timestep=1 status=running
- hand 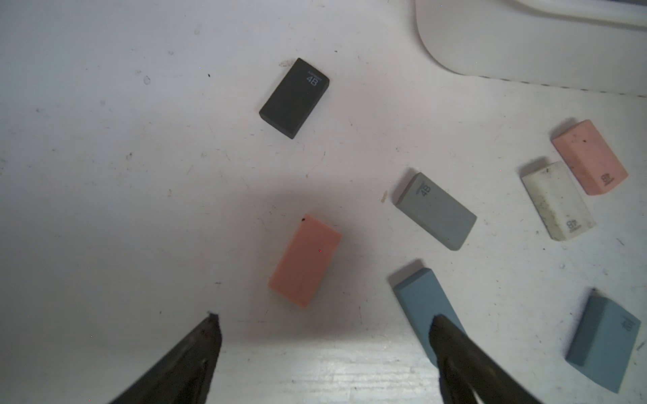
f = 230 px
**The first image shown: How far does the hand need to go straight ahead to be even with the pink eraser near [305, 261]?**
38 mm

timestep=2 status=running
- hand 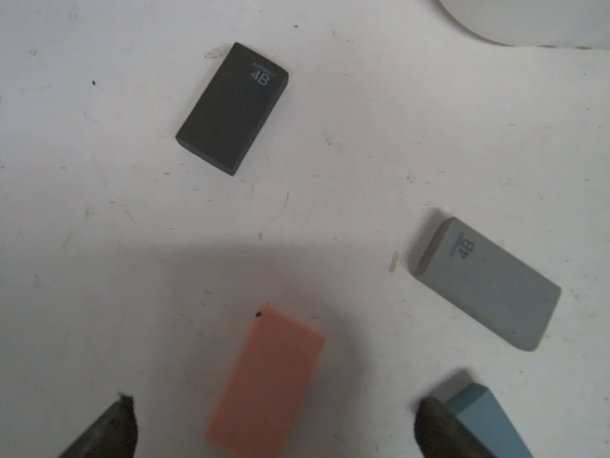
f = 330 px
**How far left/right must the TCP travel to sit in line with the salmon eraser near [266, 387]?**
Left: 2 mm

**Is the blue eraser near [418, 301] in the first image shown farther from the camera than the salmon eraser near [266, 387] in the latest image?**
Yes

